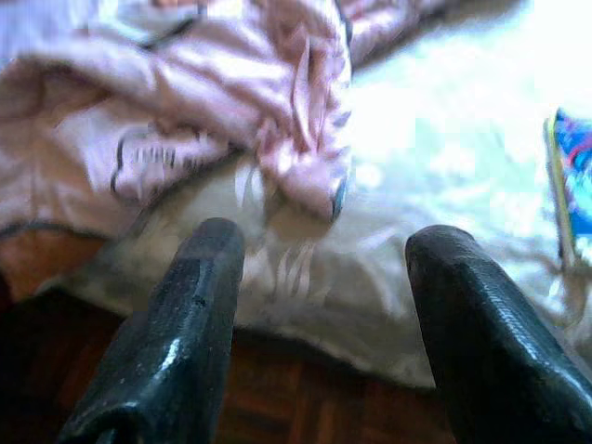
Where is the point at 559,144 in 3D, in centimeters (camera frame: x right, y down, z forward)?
(31.0, -9.1, 43.2)

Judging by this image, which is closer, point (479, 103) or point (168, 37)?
point (168, 37)

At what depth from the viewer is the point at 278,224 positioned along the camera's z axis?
1.288ft

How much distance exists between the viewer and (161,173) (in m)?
0.369

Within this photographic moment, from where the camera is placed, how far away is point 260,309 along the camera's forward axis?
0.433m

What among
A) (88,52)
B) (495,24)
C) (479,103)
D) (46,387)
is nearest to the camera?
(88,52)

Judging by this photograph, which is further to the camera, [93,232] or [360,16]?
[360,16]

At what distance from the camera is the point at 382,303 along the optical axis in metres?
0.378

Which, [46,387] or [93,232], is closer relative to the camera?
[93,232]

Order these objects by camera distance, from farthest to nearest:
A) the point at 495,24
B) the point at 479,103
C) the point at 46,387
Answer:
the point at 46,387 → the point at 495,24 → the point at 479,103

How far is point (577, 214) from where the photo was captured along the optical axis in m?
0.387

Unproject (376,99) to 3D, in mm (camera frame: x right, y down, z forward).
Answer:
(101, -153, 467)

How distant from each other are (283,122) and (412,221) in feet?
0.571

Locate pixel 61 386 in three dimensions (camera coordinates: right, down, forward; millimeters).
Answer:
(-499, 351, 789)

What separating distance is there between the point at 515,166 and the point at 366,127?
7.01 inches

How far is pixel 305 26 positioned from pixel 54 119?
283 millimetres

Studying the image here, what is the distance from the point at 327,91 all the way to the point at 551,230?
0.280 metres

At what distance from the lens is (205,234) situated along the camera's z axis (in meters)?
0.089

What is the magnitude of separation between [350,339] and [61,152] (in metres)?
0.372

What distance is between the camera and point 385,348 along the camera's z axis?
0.438m

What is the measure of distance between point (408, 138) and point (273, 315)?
263mm

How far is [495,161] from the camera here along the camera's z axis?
0.431 meters

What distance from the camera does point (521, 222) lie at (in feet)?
1.288
